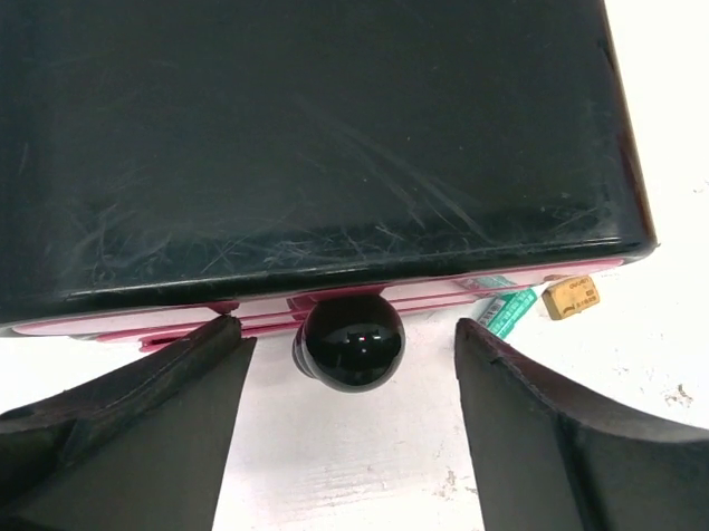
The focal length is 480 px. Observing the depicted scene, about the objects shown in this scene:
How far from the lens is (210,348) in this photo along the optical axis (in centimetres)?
11.6

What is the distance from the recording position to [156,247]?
11.7 cm

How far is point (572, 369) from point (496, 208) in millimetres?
228

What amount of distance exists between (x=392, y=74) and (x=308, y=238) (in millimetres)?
52

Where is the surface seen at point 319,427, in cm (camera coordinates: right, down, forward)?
(-2.0, 9.6, 28.4)

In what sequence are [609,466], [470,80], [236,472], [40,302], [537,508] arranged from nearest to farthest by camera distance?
[609,466] → [537,508] → [40,302] → [470,80] → [236,472]

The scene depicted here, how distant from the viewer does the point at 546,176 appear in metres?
0.135

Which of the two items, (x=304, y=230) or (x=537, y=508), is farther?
(x=304, y=230)

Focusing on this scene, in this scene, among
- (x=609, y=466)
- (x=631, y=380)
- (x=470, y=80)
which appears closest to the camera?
(x=609, y=466)

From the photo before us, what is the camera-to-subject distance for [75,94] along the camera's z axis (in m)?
0.120

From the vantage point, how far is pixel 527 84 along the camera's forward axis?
0.139 m

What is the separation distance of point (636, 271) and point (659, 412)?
97mm

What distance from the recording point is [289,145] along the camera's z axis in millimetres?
127

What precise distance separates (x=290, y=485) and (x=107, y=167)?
220 millimetres

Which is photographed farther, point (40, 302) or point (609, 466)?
point (40, 302)

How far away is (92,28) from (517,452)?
13.9cm

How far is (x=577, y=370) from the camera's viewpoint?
316 mm

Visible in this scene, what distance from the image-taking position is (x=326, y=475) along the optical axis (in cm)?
28.1

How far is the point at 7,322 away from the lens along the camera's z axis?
115 mm

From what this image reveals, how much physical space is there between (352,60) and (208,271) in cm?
6.9

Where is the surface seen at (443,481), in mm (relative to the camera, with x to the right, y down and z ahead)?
(55, 131, 290)

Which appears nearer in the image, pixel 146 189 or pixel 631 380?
pixel 146 189

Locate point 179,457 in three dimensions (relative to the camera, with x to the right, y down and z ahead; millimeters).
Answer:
(-36, 39, 98)
